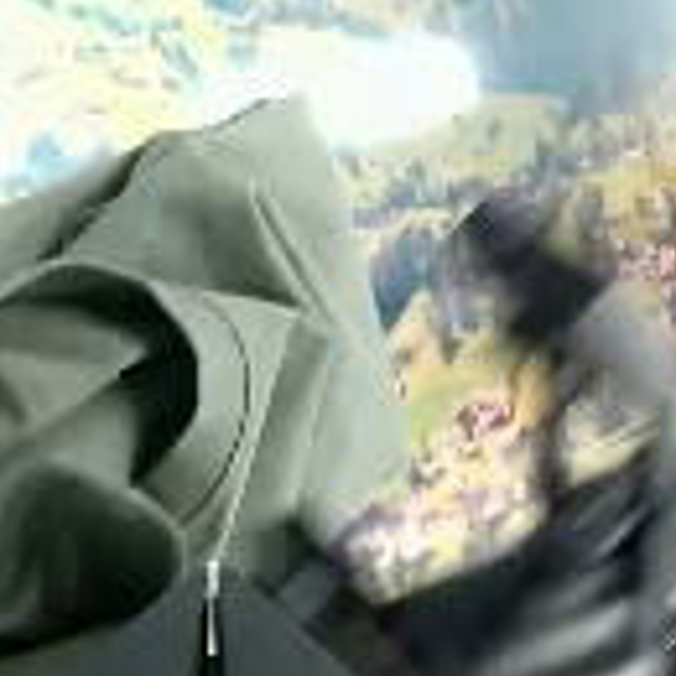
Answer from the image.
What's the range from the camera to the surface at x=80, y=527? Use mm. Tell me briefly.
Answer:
Close to 412 millimeters.
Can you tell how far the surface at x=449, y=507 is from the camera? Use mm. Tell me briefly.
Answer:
I'd estimate 652 millimeters.
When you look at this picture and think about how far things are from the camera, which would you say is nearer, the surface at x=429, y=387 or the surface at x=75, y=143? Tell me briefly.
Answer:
I'd say the surface at x=75, y=143.
